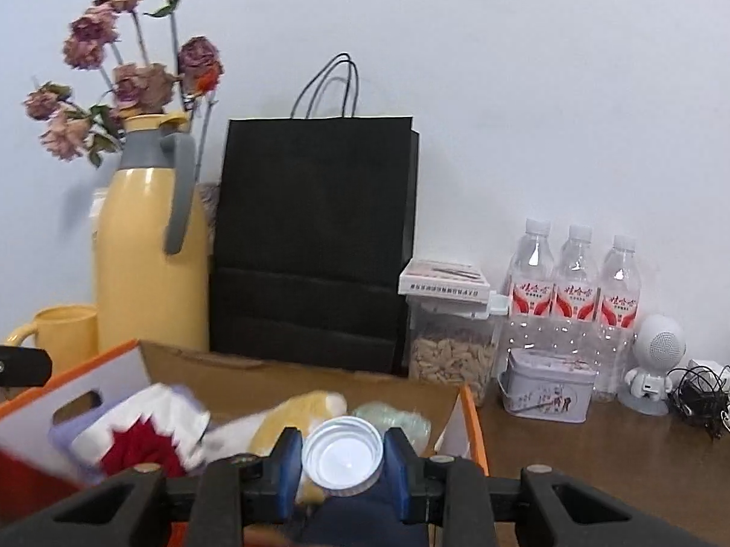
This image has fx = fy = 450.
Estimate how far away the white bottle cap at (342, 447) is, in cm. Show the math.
Physical span ≈ 2.2 cm
Endpoints: (342, 417), (342, 496)
Span in the image = 496 - 417 = 79 px
Depth = focal length × physical span / span in the image = 450 × 2.2 / 79 = 12.5 cm
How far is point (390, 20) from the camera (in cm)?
54.4
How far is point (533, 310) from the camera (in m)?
0.544
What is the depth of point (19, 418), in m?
0.266
